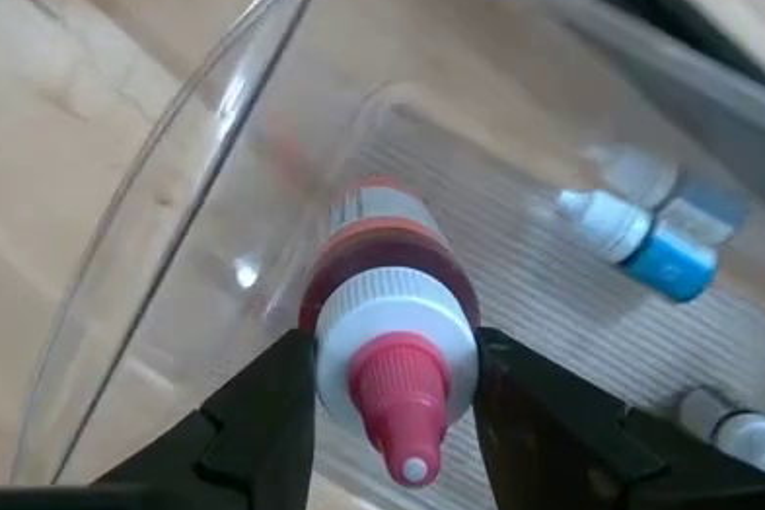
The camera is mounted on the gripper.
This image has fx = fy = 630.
**Question:** Give the straight-line distance between the red-topped bottle seen at (384, 331) and the tool tip.
1. 2.6 centimetres
2. 1.4 centimetres
**Answer:** 2. 1.4 centimetres

